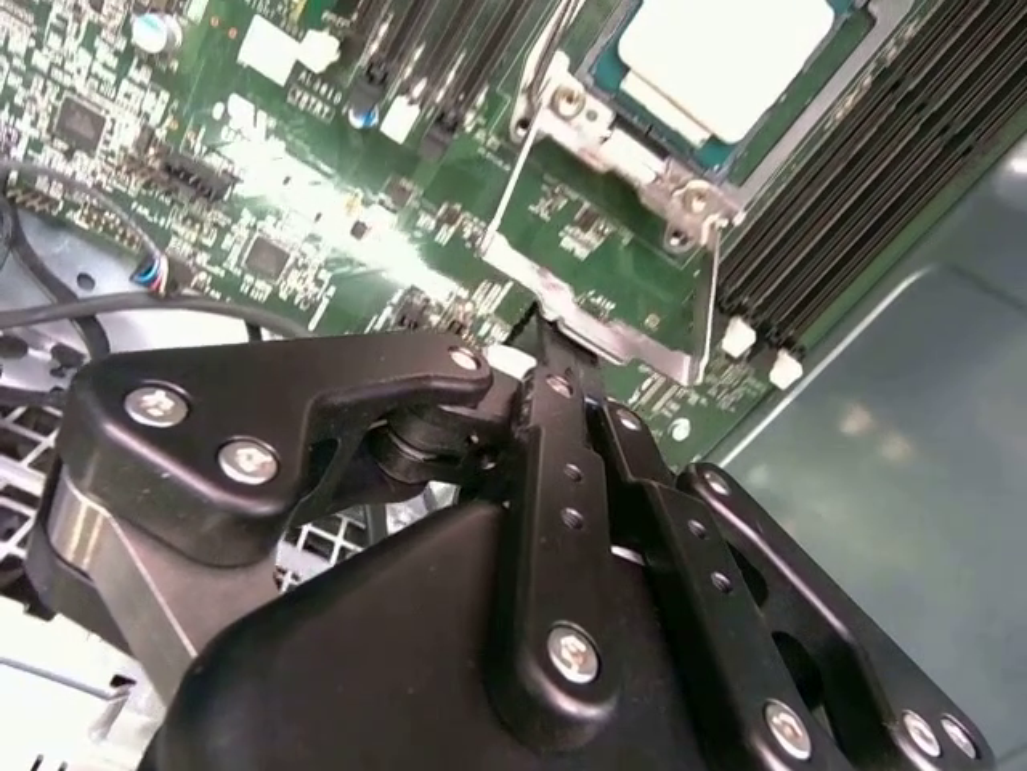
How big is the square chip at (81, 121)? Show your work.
True size ≈ 1.2 cm
Endpoints: (69, 146), (89, 107)
Size in pixels = sqrt((89 - 69)^2 + (146 - 107)^2) = 44 px
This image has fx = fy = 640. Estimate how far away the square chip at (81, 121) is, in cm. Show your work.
Distance = focal length * true size / size in pixels = 640 * 1.2 / 44 = 17.5 cm
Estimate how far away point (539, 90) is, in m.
0.167
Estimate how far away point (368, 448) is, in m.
0.109
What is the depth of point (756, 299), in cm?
19.7
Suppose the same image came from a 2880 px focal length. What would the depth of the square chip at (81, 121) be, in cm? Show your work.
Distance = focal length * true size / size in pixels = 2880 * 1.2 / 44 = 78.5 cm
